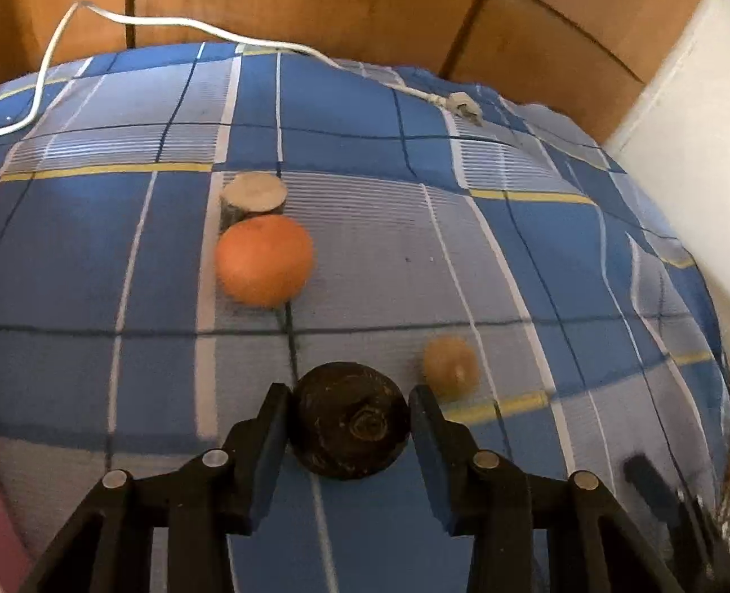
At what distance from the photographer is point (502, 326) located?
0.606 ft

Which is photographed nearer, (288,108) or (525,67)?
(288,108)

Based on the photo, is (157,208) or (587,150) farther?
(587,150)

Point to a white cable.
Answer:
(57,34)

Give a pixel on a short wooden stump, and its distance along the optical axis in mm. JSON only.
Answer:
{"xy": [253, 199], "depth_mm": 151}

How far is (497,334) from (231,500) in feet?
0.522

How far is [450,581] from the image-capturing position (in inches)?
4.07

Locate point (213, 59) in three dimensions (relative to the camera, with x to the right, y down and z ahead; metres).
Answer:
(-0.135, -0.218, 0.239)

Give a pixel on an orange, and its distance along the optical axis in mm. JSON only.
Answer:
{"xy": [265, 261], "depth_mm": 126}

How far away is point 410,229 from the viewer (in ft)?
0.666

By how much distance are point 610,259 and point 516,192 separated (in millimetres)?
110

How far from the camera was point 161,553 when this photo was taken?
8.2 cm

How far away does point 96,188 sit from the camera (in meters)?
0.150

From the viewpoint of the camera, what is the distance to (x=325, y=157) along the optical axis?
0.215 metres

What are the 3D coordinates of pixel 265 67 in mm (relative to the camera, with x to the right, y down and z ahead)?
(-82, -196, 240)

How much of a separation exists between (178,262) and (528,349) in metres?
0.191

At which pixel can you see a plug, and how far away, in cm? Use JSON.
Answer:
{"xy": [464, 106], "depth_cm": 28.9}

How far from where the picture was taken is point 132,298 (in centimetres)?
13.0

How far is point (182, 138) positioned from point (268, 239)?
13.1 centimetres

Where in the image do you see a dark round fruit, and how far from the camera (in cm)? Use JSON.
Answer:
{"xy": [349, 419], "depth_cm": 9.9}

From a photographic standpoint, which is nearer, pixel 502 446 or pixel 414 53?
pixel 502 446

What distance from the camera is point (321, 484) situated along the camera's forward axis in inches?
4.54

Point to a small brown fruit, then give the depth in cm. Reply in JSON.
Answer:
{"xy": [450, 365], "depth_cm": 13.8}
